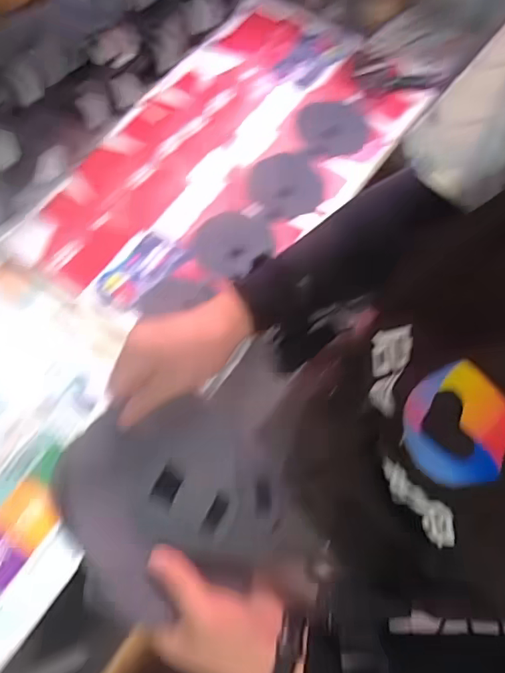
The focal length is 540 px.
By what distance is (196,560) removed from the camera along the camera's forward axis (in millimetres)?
455

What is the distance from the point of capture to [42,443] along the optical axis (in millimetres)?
833

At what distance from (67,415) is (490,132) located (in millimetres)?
725

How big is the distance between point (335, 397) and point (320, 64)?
35.13 inches

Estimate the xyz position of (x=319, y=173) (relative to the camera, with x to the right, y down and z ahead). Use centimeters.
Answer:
(12.9, -31.5, 104.1)

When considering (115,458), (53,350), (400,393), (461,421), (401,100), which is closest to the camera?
(461,421)

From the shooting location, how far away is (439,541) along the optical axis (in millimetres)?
388

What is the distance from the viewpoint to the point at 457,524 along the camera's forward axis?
14.71 inches

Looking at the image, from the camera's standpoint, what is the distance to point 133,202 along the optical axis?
1.046 m

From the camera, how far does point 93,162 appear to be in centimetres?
106.7

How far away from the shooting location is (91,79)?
1.054 meters

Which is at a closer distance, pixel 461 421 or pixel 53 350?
pixel 461 421

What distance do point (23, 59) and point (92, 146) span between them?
0.187 meters

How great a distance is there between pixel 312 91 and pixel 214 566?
3.287 ft

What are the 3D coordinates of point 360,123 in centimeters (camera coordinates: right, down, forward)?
(22.0, -43.5, 109.7)

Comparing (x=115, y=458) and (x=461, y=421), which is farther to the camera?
(x=115, y=458)

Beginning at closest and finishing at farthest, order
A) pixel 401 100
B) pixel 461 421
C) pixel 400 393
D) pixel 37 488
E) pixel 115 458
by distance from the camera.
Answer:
pixel 461 421 < pixel 400 393 < pixel 115 458 < pixel 37 488 < pixel 401 100

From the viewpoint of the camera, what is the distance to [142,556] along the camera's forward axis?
447mm

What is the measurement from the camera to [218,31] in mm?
1223

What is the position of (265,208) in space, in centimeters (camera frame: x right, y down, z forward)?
(2.5, -24.2, 101.6)

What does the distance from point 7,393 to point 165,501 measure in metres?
0.523

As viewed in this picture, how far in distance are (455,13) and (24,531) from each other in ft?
4.316
